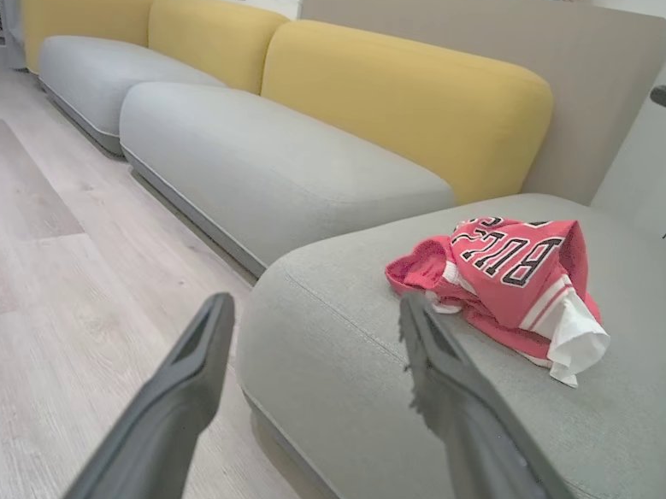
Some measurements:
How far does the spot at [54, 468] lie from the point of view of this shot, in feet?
1.9 ft
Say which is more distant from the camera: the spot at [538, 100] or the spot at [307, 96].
the spot at [307, 96]
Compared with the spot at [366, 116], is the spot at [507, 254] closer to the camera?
yes
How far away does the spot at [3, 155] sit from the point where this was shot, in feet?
4.8 ft
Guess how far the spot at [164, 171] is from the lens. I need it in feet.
4.3 ft
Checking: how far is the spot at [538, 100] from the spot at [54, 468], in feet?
4.5 ft
